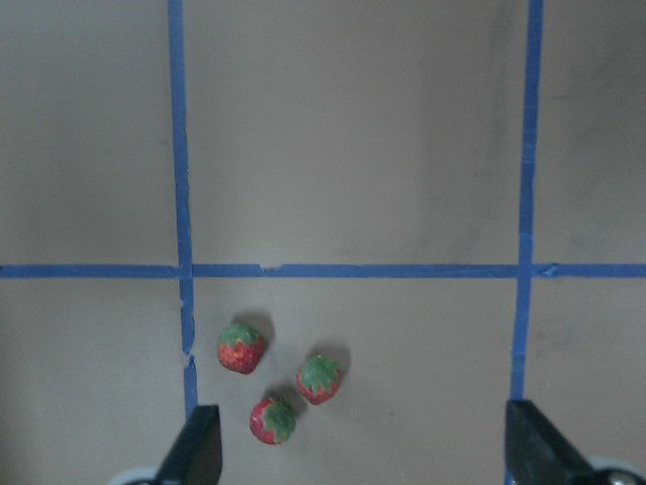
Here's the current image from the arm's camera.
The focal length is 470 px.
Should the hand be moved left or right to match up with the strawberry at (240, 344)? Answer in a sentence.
With the gripper as reference, the strawberry at (240, 344) sits to the left.
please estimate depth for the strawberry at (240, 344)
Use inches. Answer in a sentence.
The range from the camera to the strawberry at (240, 344) is 12.6 inches.
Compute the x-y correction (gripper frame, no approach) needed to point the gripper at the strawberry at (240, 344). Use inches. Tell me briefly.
The gripper should go 2.8 inches left and 1.0 inches down.
